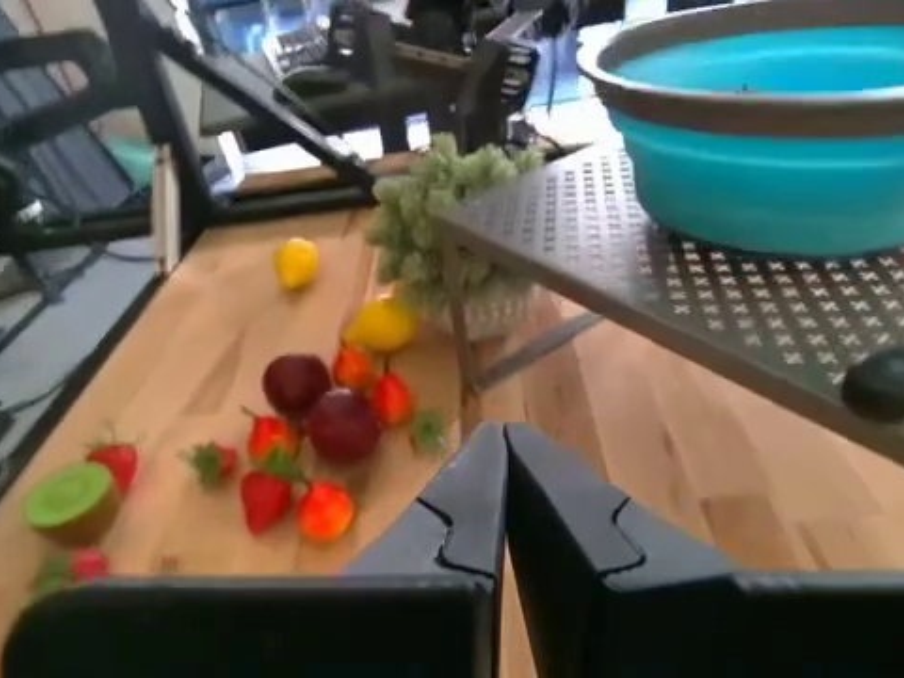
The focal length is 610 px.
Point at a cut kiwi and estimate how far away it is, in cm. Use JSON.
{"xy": [74, 500], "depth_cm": 35.6}
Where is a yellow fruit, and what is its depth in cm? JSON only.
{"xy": [296, 260], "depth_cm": 57.6}
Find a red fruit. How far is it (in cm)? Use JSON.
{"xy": [211, 458], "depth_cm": 39.2}
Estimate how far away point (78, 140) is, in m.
2.904
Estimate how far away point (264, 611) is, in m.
0.034
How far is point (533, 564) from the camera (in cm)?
8.2
